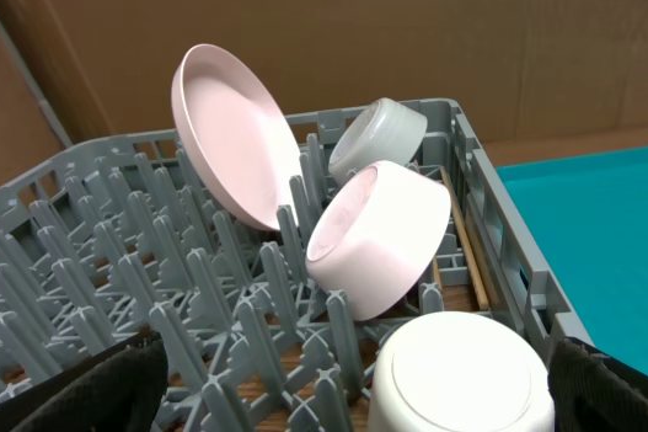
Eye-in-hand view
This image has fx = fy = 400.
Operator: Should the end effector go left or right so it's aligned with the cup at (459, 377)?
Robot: right
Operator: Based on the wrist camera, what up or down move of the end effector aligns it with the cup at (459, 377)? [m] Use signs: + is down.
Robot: 0.027
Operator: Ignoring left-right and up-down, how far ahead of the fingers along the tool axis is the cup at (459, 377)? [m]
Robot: 0.017
